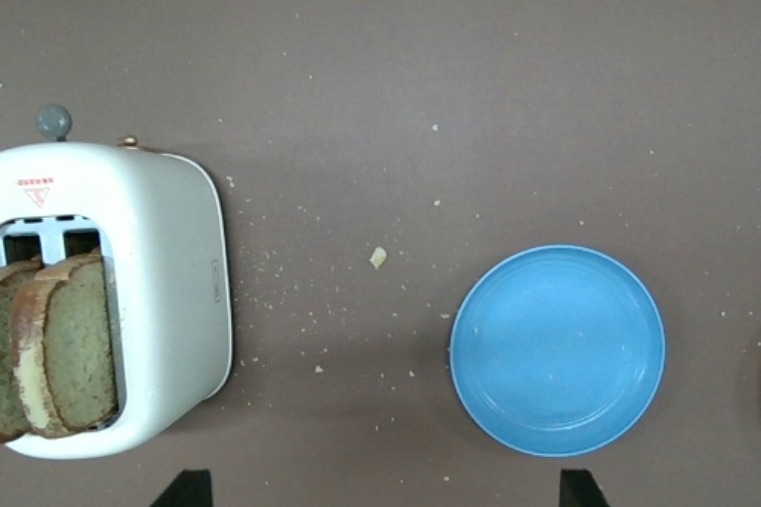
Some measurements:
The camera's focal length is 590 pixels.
Left/right direction to push the blue plate at (557, 340) to the toaster at (60, 198): left.
Vertical direction in the photo, the toaster at (60, 198) to the blue plate at (557, 340): down.
